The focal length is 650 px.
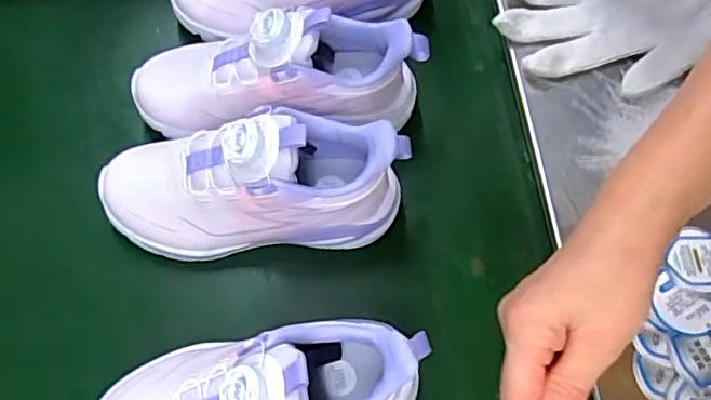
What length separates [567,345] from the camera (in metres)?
0.317

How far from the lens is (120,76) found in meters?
0.534

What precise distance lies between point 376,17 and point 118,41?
0.712 feet

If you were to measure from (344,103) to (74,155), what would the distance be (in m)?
0.219

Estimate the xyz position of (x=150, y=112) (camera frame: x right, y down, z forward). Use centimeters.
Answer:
(-15.3, -6.5, 48.8)

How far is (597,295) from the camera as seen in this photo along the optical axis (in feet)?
1.018

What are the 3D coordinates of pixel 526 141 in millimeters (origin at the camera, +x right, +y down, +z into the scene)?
(135, -46, 515)

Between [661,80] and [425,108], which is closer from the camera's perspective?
[661,80]

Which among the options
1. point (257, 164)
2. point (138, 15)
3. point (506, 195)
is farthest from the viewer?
point (138, 15)

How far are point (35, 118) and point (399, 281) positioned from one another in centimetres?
31.4

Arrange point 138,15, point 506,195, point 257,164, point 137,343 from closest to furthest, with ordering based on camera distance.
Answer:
point 257,164 → point 137,343 → point 506,195 → point 138,15

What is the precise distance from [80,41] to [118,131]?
96mm

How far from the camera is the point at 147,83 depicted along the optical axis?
48.3cm

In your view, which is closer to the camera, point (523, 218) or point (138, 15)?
point (523, 218)

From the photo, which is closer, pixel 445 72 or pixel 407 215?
pixel 407 215

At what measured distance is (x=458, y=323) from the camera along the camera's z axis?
455 millimetres

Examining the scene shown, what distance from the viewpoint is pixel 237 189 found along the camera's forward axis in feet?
1.365

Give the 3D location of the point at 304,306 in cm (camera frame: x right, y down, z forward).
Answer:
(-3.6, 7.5, 46.2)

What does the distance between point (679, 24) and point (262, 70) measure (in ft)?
1.075

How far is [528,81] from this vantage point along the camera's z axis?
513 millimetres

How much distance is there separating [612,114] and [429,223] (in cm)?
15.8

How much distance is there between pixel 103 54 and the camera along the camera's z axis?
0.546 meters

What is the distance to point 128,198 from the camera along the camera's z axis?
1.460 feet
